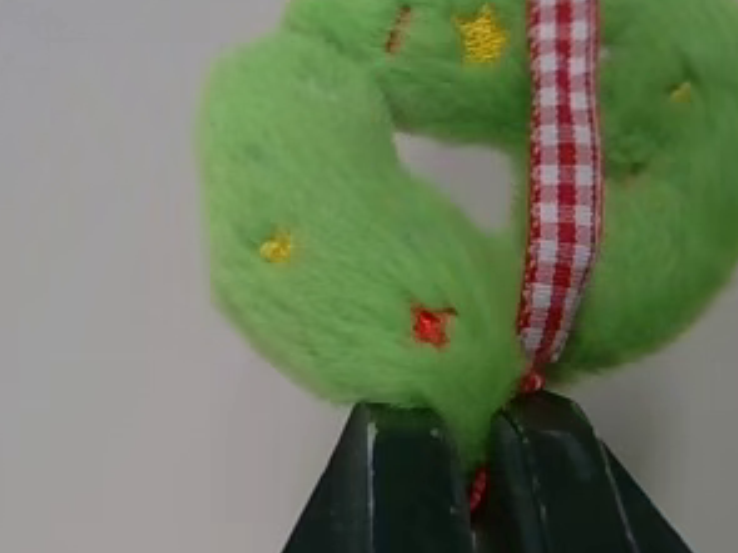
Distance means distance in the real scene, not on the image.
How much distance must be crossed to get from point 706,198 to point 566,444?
0.102 feet

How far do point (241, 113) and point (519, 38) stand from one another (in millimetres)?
31

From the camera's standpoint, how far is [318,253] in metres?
0.096

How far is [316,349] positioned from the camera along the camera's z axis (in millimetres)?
93

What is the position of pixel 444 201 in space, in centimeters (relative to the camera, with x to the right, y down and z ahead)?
(0.7, -0.7, 9.9)

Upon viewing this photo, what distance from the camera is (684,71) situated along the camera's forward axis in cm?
10.1

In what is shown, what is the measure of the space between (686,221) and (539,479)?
0.112 feet

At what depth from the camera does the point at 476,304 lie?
0.092 meters

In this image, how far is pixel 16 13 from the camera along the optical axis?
1.408 ft

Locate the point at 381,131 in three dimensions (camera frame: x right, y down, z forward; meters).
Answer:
(0.001, -0.015, 0.105)

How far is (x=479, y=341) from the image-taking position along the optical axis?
9.0 cm

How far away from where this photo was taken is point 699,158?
0.323 feet

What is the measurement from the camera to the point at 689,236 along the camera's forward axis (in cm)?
9.7

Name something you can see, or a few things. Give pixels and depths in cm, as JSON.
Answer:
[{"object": "red-and-white checked ribbon", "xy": [561, 101], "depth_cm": 10.0}, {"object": "fuzzy green tag", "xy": [323, 223], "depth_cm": 9.8}]
